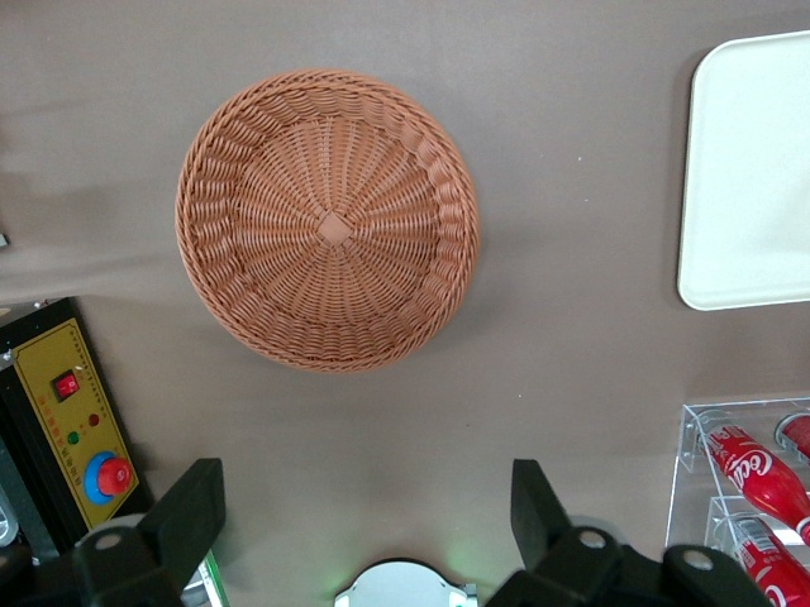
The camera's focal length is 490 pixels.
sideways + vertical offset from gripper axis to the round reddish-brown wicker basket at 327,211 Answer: The gripper should go 0.069 meters left and 0.095 meters up.
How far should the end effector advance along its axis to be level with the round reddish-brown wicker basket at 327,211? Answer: Close to 0.359 meters.
